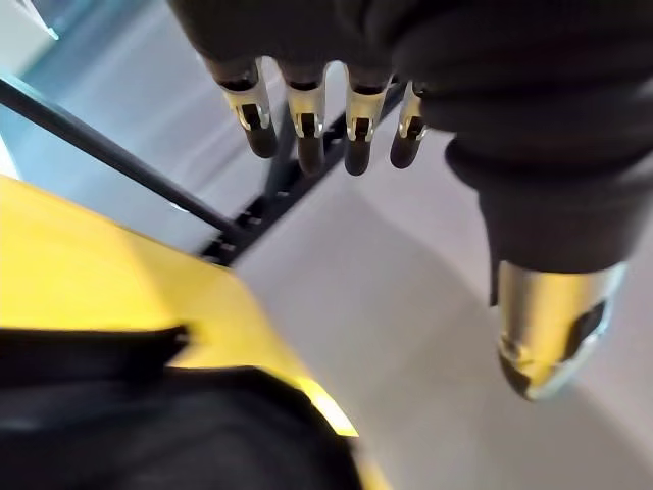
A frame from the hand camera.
How far away does the point at <209, 52> sit from the point where this was shot?
Options: 93 millimetres | 52 millimetres | 29 millimetres
Answer: 93 millimetres
Pick the nearer of the point at <383, 197> and the point at <109, 426>.
Options: the point at <109, 426> | the point at <383, 197>
Answer: the point at <109, 426>
Relative to the camera, is the point at <584, 152> farther off than the point at <336, 209>?
Options: Yes | No
Answer: No
Quick one: depth of the point at <372, 424>?
Options: 269 millimetres | 504 millimetres
Answer: 504 millimetres
Quick one: depth of the point at <353, 148>?
Options: 398 millimetres | 206 millimetres
Answer: 206 millimetres
Tell me how far it is between the point at <383, 197> and the point at <209, 52>.
Options: 195 millimetres | 322 millimetres | 882 millimetres | 533 millimetres
Answer: 533 millimetres
